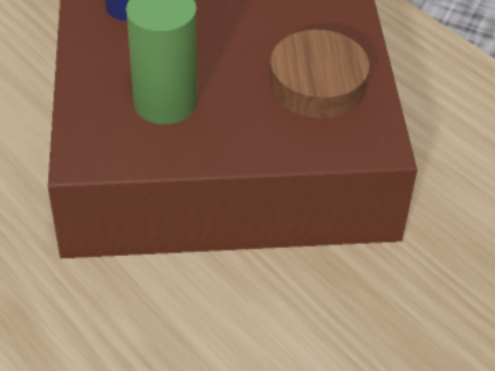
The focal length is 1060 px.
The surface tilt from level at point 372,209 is 90°.
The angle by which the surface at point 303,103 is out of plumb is 0°.
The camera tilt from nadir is 40°.
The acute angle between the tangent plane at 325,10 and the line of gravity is 90°.
